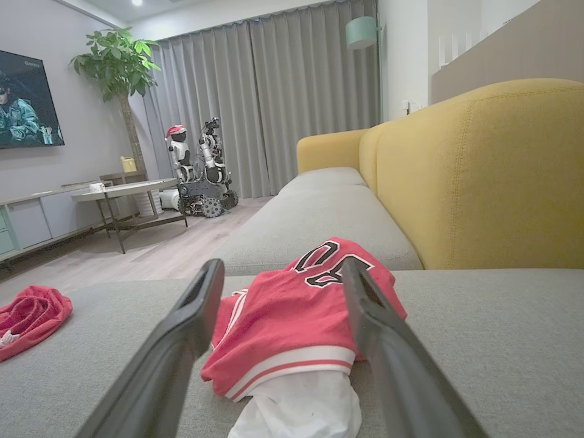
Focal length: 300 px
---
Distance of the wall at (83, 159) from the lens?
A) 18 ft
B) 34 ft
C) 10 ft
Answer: C)
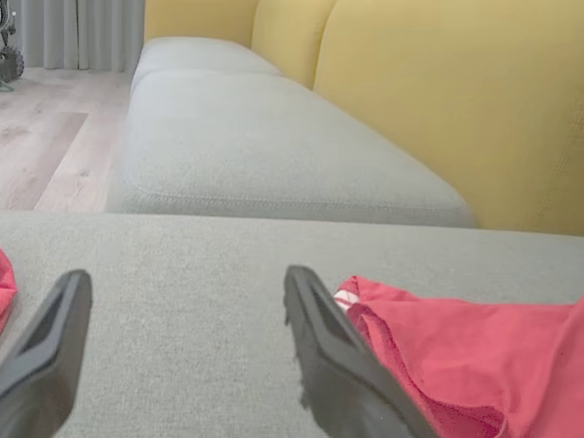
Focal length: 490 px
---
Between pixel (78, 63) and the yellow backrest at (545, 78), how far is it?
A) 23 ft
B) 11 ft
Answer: B)
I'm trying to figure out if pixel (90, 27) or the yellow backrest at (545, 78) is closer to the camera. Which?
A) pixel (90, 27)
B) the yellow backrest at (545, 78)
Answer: B)
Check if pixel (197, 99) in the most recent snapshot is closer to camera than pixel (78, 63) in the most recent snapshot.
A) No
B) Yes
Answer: B)
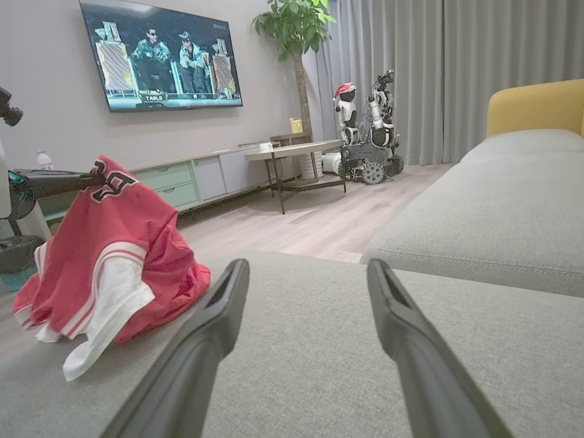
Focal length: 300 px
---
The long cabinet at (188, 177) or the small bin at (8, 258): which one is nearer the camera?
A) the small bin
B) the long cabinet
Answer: A)
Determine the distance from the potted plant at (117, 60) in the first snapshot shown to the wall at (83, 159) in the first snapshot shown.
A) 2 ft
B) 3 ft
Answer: B)
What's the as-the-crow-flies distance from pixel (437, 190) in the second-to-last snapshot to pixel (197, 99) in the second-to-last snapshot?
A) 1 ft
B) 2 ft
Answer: B)
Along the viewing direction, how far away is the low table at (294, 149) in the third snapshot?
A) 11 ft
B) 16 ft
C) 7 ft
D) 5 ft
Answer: C)
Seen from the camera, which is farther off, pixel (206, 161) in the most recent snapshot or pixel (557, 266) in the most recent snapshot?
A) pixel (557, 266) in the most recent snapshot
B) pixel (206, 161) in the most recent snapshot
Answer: B)
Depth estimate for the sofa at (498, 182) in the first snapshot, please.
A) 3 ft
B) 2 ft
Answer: B)
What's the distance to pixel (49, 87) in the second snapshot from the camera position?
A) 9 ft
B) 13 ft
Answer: A)
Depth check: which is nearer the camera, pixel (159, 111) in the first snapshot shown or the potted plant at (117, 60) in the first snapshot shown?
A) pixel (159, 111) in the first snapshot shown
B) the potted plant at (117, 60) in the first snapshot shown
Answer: B)
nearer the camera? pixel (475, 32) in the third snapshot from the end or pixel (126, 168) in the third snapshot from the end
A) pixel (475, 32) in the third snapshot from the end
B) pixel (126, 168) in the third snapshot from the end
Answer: A)
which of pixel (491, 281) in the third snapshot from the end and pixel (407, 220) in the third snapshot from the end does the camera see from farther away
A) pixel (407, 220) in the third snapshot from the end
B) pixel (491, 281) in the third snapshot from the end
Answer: A)
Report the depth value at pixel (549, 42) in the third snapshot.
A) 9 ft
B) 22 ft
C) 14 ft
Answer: A)
